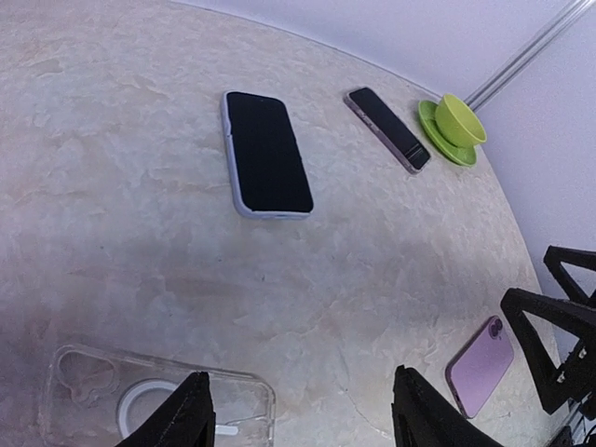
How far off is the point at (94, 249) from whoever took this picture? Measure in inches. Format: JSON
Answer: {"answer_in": 8.0}
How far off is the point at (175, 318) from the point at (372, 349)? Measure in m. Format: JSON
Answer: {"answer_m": 0.169}
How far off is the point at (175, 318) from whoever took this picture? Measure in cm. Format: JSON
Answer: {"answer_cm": 20.9}
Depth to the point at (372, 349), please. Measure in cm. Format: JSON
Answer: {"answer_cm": 27.2}
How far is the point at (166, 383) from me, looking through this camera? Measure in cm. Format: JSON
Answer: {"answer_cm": 18.5}
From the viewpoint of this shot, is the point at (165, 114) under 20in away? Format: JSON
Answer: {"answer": true}
